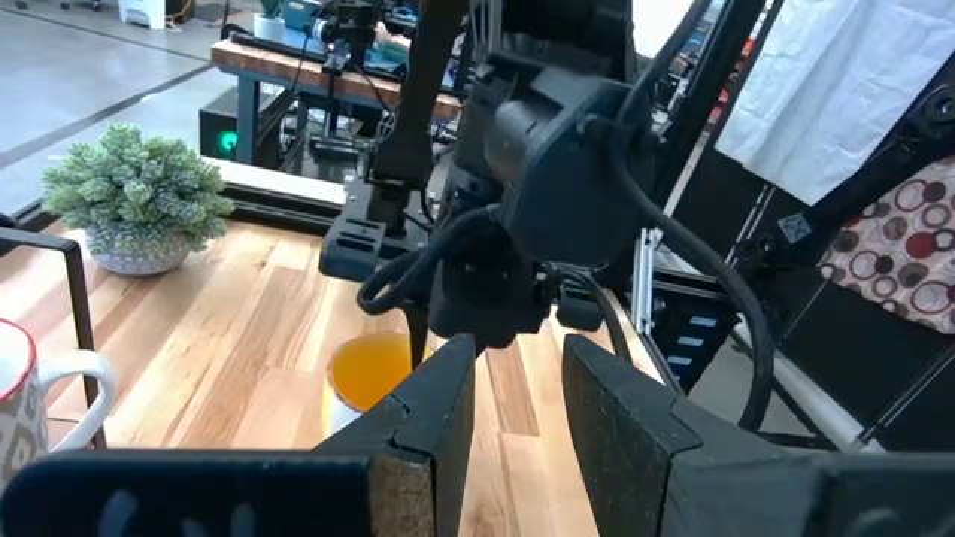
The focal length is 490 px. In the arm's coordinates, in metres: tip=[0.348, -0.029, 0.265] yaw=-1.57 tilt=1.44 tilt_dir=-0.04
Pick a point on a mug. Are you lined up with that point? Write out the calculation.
Mug: pixel (27, 378)
Spot straight below the gripper: below the picture
Error right in the picture: about -0.187 m
Error up in the picture: about 0.077 m
Picture right, in the arm's axes = (cos(yaw), sin(yaw)) = (cos(-1.57), sin(-1.57)) = (0.001, -1.000)
Picture up, in the arm's axes = (-sin(yaw), cos(yaw)) = (1.000, 0.001)
Move = error right * picture right + error up * picture up = -0.187 * (0.001, -1.000) + 0.077 * (1.000, 0.001) = (0.077, 0.187) m
New position = tip + move = (0.348, -0.029) + (0.077, 0.187) = (0.425, 0.158) m
Length of the move = sqrt(0.077^2 + 0.187^2) = 0.202 m
Lined up (within 0.02 m)? 0.202 >= 0.02, so no
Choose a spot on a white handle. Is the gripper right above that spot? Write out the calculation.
White handle: pixel (84, 363)
Spot straight below the gripper: below the picture
Error right in the picture: about -0.180 m
Error up in the picture: about 0.100 m
Picture right, in the arm's axes = (cos(yaw), sin(yaw)) = (cos(-1.57), sin(-1.57)) = (0.001, -1.000)
Picture up, in the arm's axes = (-sin(yaw), cos(yaw)) = (1.000, 0.001)
Move = error right * picture right + error up * picture up = -0.180 * (0.001, -1.000) + 0.100 * (1.000, 0.001) = (0.100, 0.180) m
New position = tip + move = (0.348, -0.029) + (0.100, 0.180) = (0.448, 0.151) m
Length of the move = sqrt(0.100^2 + 0.180^2) = 0.206 m
Lined up (within 0.02 m)? 0.206 >= 0.02, so no
